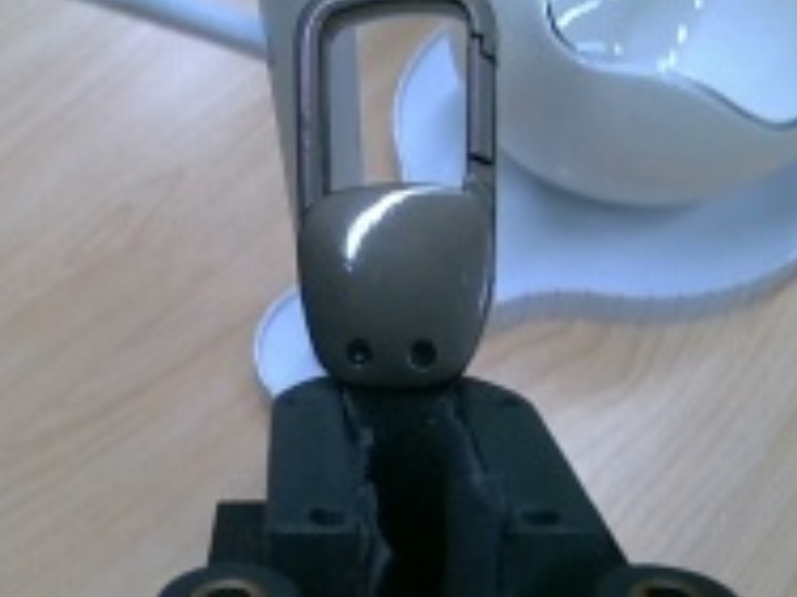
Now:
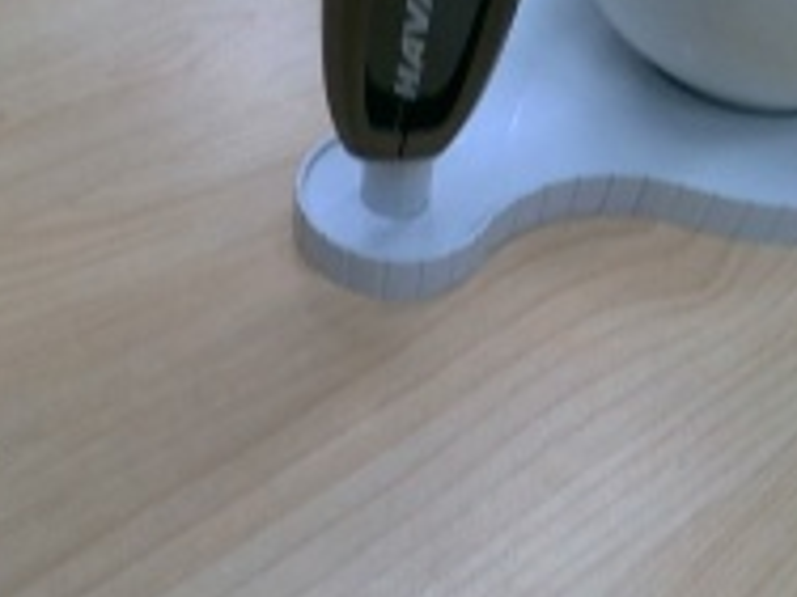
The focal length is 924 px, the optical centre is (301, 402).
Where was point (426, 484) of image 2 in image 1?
out of view
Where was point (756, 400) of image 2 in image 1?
[681, 481]
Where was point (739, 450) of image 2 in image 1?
[673, 532]
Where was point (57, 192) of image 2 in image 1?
[45, 395]
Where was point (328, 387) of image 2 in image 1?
hidden
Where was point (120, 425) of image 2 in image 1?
out of view
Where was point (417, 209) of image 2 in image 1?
hidden
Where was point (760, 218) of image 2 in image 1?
[662, 305]
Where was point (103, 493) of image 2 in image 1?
out of view
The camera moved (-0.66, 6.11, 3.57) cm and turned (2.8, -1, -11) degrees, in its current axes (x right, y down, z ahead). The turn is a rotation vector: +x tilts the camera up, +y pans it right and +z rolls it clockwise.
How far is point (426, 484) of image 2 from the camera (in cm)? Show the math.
Match in image 1: out of view, so can't triangulate
Depth by eye ≈ 22.9 cm
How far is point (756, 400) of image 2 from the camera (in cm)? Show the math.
Match in image 1: (681, 481)
Lens distortion: small
With the camera's turn undone = (681, 481) rotated by (-2.8, 1, 11) degrees = (676, 601)
Disparity in y = 601 - 400 = 201 px
Pixels from centre = 601 - 402 = 199 px
Depth = (focal length * move down - pixels from centre * move ahead) / disparity = (924 * 6.11 - 199 * 3.57) / 201 = (5645.64 - 710.43) / 201 = 4935.21 / 201 = 24.6 cm
